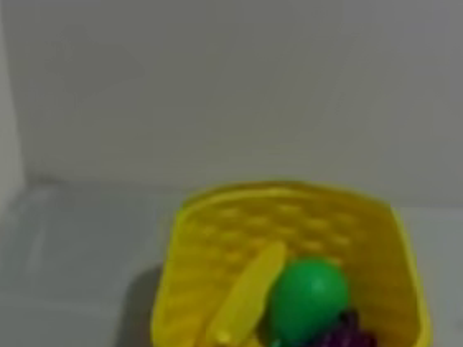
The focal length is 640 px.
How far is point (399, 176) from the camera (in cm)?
71.8
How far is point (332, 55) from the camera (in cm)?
65.3
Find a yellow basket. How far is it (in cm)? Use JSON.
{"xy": [338, 226], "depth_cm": 55.8}
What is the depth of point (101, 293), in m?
0.603
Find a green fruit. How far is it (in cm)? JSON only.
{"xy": [310, 298], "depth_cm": 50.8}
